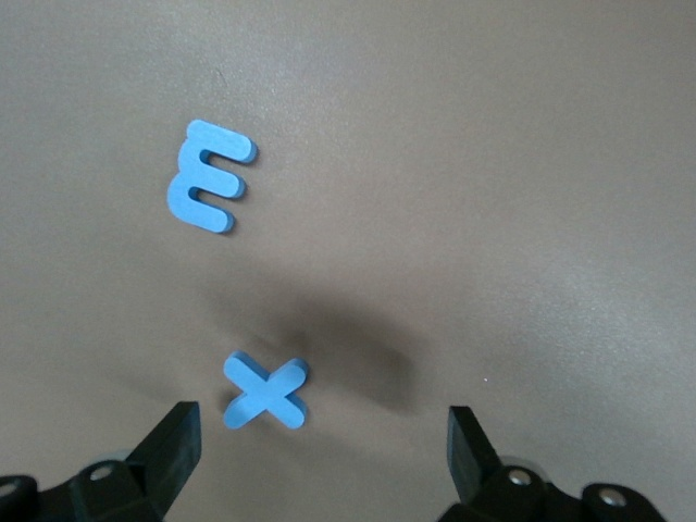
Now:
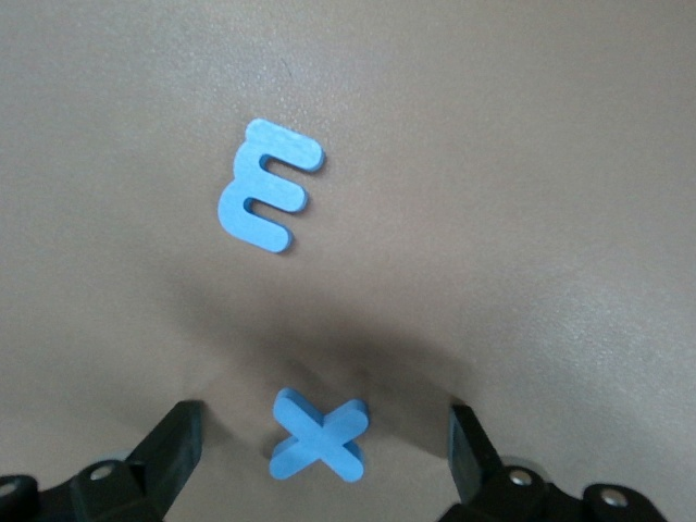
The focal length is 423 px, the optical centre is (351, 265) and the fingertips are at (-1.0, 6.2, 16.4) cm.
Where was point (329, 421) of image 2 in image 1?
[273, 376]
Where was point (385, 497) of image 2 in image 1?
[326, 441]
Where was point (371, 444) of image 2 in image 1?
[312, 396]
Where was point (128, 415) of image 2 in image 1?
[105, 381]
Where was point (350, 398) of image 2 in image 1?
[292, 357]
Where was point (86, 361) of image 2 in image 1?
[64, 336]
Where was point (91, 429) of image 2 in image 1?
[74, 394]
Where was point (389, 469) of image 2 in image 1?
[329, 417]
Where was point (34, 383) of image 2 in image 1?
[21, 357]
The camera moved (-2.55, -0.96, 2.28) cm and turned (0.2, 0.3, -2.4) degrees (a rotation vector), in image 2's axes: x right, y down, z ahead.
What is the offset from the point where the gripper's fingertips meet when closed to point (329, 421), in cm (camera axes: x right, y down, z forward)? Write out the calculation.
In image 1: (273, 376)
Lens distortion: small
Without the rotation = (273, 376) rotated by (-0.2, -0.3, 2.4) degrees = (266, 374)
Parallax in x = 266 − 329 = -63 px
Pixels from centre = 266 − 351 = -85 px
Depth = (focal length × move right − pixels from centre × move ahead) ÷ parallax = (423 × (-2.55) − (-85) × 2.28) ÷ (-63) = (-1078.65 − (-193.8)) ÷ (-63) = -884.85 ÷ (-63) = 14.0 cm
Right of the camera = (x − centre x) × depth ÷ focal length = (329 − 351) × 14.0 ÷ 423 = -0.7 cm
Down from the camera = (y − centre y) × depth ÷ focal length = (421 − 265) × 14.0 ÷ 423 = 5.2 cm
From the fingertips = (right, down, depth) − fingertips = (-0.7, 5.2, 14.0) − (-1.0, 6.2, 16.4) = (0.3, -1.0, -2.4) cm
Is that point where the fingertips would close? maybe
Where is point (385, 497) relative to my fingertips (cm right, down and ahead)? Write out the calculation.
In image 1: (326, 441)
Lens distortion: small
Without the rotation = (326, 441) rotated by (-0.2, -0.3, 2.4) degrees = (316, 442)
Parallax in x = 316 − 385 = -69 px
Pixels from centre = 316 − 351 = -35 px
Depth = (focal length × move right − pixels from centre × move ahead) ÷ parallax = (423 × (-2.55) − (-35) × 2.28) ÷ (-69) = (-1078.65 − (-79.8)) ÷ (-69) = -998.85 ÷ (-69) = 14.5 cm
Right of the camera = (x − centre x) × depth ÷ focal length = (385 − 351) × 14.5 ÷ 423 = 1.2 cm
Down from the camera = (y − centre y) × depth ÷ focal length = (497 − 265) × 14.5 ÷ 423 = 8.0 cm
From the fingertips = (right, down, depth) − fingertips = (1.2, 8.0, 14.5) − (-1.0, 6.2, 16.4) = (2.2, 1.8, -1.9) cm
Is that point where the fingertips would close? maybe
